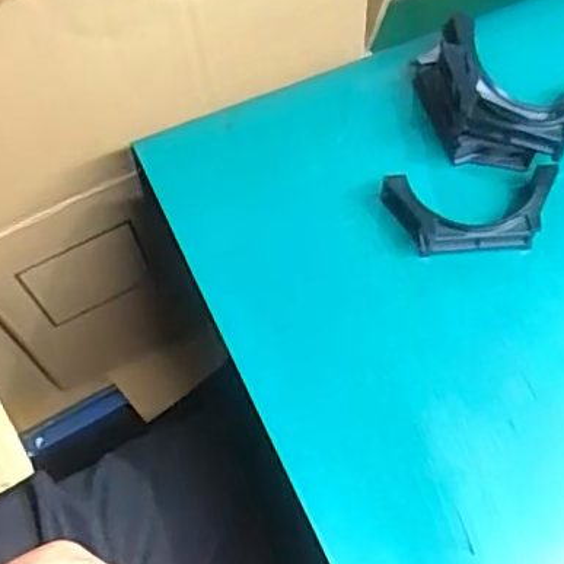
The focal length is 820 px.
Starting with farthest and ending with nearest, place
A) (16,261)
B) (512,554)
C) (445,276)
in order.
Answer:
1. (16,261)
2. (445,276)
3. (512,554)

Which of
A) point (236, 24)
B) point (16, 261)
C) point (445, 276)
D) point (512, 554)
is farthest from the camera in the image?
point (16, 261)

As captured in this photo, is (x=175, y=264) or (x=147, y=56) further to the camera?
(x=175, y=264)

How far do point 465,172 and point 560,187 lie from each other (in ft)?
0.173

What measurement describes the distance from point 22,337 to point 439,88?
372 mm

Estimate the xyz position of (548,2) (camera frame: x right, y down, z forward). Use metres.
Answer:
(0.165, -0.172, 0.519)

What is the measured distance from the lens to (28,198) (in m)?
0.523

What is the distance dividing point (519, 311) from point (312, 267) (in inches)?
4.42

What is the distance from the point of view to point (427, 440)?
1.331 feet

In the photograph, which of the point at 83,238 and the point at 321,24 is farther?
the point at 83,238

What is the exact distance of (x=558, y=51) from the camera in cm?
48.9

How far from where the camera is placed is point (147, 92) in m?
0.497

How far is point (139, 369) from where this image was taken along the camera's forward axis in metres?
0.753

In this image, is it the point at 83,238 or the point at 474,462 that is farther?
the point at 83,238

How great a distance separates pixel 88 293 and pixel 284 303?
9.87 inches

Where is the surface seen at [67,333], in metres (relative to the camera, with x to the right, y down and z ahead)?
(-0.171, 0.042, 0.664)

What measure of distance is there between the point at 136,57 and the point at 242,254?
0.126 metres

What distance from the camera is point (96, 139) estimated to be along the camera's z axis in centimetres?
50.9

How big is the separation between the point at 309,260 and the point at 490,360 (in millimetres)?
110

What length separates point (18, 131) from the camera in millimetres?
478

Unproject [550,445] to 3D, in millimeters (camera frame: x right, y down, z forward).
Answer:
(132, 80, 394)

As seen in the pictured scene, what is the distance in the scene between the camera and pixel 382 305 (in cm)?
43.7

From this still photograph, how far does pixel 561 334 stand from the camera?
1.382 ft
